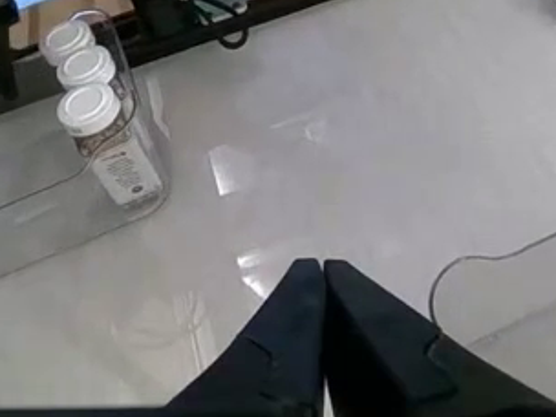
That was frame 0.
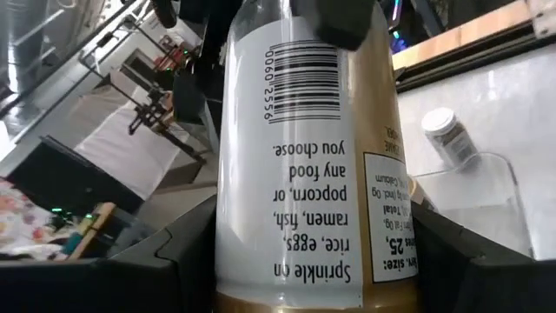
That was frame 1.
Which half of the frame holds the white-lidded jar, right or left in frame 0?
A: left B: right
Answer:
A
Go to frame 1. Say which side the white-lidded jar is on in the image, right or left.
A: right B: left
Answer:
A
